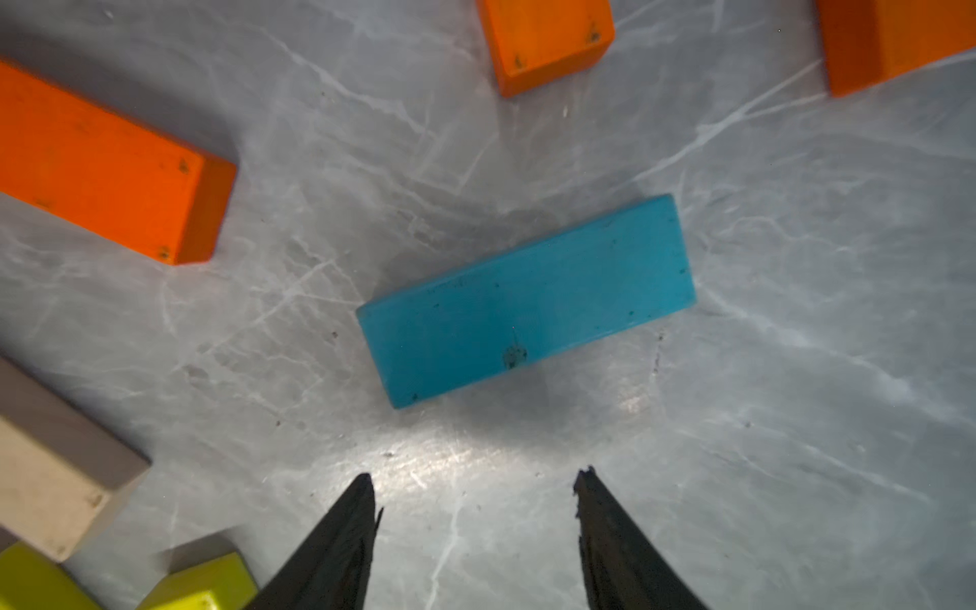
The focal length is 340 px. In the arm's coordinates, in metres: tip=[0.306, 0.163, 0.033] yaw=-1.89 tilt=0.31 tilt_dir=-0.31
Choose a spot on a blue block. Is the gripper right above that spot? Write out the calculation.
Blue block: pixel (601, 278)
Spot straight below the gripper: (480, 446)
Offset right in the image ~ 0.033 m
Offset up in the image ~ 0.055 m
Image right, in the arm's axes = (cos(yaw), sin(yaw)) = (cos(-1.89), sin(-1.89)) = (-0.314, -0.949)
Image up, in the arm's axes = (-sin(yaw), cos(yaw)) = (0.949, -0.314)
Move = offset right * image right + offset up * image up = 0.033 * (-0.314, -0.949) + 0.055 * (0.949, -0.314) = (0.042, -0.049) m
New position = tip + move = (0.306, 0.163) + (0.042, -0.049) = (0.348, 0.114) m
Distance to move = sqrt(0.042**2 + (-0.049)**2) = 0.065 m
Lined up (within 0.02 m)? 0.065 >= 0.02, so no
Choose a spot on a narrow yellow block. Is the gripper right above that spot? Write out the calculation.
Narrow yellow block: pixel (215, 585)
Spot straight below the gripper: (480, 446)
Offset right in the image ~ -0.086 m
Offset up in the image ~ -0.040 m
Image right, in the arm's axes = (cos(yaw), sin(yaw)) = (cos(-1.89), sin(-1.89)) = (-0.314, -0.949)
Image up, in the arm's axes = (-sin(yaw), cos(yaw)) = (0.949, -0.314)
Move = offset right * image right + offset up * image up = -0.086 * (-0.314, -0.949) + (-0.040) * (0.949, -0.314) = (-0.011, 0.094) m
New position = tip + move = (0.306, 0.163) + (-0.011, 0.094) = (0.295, 0.257) m
Distance to move = sqrt((-0.011)**2 + 0.094**2) = 0.095 m
Lined up (within 0.02 m)? 0.095 >= 0.02, so no
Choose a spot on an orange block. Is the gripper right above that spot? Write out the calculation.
Orange block: pixel (89, 166)
Spot straight below the gripper: (480, 446)
Offset right in the image ~ -0.102 m
Offset up in the image ~ 0.081 m
Image right, in the arm's axes = (cos(yaw), sin(yaw)) = (cos(-1.89), sin(-1.89)) = (-0.314, -0.949)
Image up, in the arm's axes = (-sin(yaw), cos(yaw)) = (0.949, -0.314)
Move = offset right * image right + offset up * image up = -0.102 * (-0.314, -0.949) + 0.081 * (0.949, -0.314) = (0.109, 0.071) m
New position = tip + move = (0.306, 0.163) + (0.109, 0.071) = (0.415, 0.234) m
Distance to move = sqrt(0.109**2 + 0.071**2) = 0.130 m
Lined up (within 0.02 m)? 0.130 >= 0.02, so no
